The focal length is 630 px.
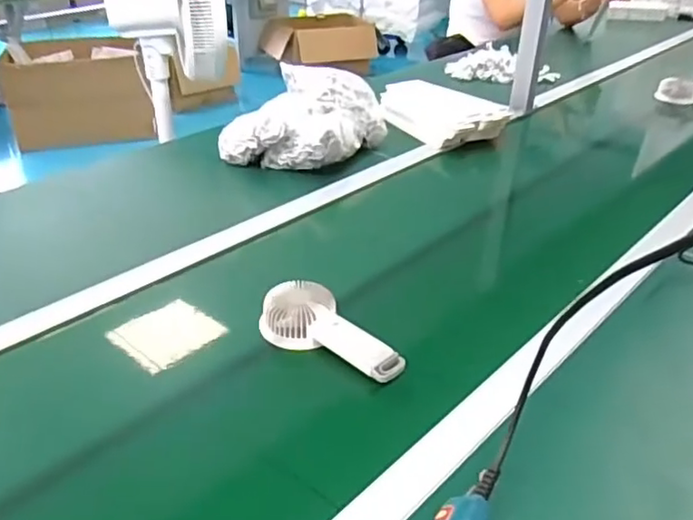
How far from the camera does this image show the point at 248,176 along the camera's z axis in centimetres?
113.7

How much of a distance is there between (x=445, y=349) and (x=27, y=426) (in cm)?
101.8

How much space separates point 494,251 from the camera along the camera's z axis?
1.466 meters

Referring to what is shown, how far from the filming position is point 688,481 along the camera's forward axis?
0.561m

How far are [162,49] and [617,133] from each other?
1.208 meters

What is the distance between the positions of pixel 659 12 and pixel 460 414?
6.245ft

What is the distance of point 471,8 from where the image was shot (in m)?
1.988

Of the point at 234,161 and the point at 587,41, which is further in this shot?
the point at 587,41

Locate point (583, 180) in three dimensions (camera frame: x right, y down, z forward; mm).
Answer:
(635, -215, 1726)

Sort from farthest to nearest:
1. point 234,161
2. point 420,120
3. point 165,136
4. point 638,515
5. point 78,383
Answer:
point 78,383 → point 165,136 → point 420,120 → point 234,161 → point 638,515

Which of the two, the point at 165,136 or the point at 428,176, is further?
the point at 165,136

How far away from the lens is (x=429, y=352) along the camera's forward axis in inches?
58.67

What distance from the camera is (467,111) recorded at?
3.870 ft

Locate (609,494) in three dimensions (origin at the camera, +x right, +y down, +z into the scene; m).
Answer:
(0.226, 0.202, 0.555)

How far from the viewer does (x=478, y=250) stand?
4.773ft

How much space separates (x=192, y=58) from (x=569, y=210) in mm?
1023

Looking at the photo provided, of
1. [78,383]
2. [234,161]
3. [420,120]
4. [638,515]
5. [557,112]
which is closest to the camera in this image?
[638,515]

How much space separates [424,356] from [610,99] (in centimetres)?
153.2

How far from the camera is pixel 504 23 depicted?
72.79 inches

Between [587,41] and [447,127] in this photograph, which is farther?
[587,41]

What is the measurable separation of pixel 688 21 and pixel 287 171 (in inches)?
67.86

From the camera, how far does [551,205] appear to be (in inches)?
66.84

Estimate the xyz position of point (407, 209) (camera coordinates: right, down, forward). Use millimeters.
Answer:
(113, -95, 1182)
